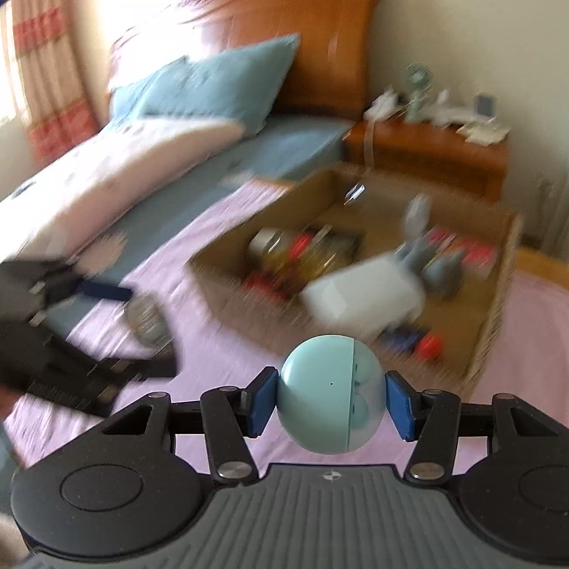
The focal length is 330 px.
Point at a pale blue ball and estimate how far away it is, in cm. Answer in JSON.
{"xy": [331, 390], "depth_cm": 12.0}
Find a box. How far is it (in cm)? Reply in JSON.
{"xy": [468, 321], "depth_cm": 28.6}
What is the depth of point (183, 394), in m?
0.27
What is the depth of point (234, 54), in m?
0.88
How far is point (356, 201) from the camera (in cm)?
38.6
